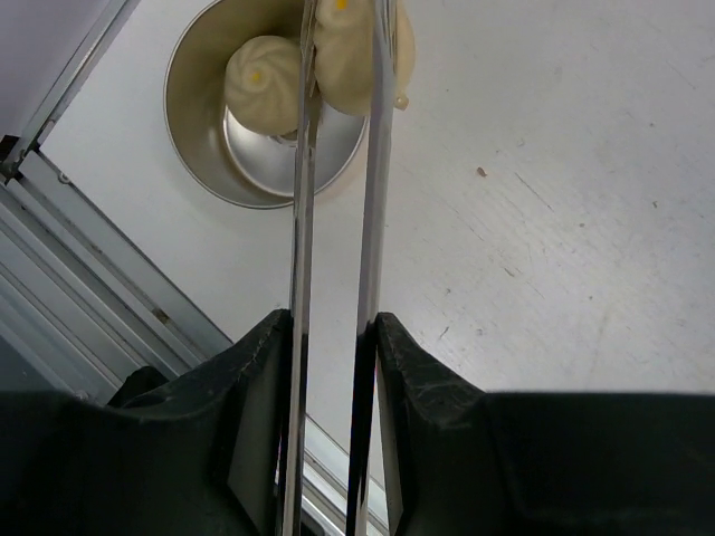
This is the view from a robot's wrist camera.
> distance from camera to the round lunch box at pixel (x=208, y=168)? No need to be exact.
approx. 10 inches
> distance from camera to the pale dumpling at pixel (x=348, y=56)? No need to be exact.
approx. 6 inches
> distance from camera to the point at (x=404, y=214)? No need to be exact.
approx. 11 inches
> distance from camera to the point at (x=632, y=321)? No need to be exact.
approx. 11 inches
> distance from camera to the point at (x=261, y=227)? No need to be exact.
approx. 12 inches
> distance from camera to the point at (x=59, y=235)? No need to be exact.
approx. 14 inches
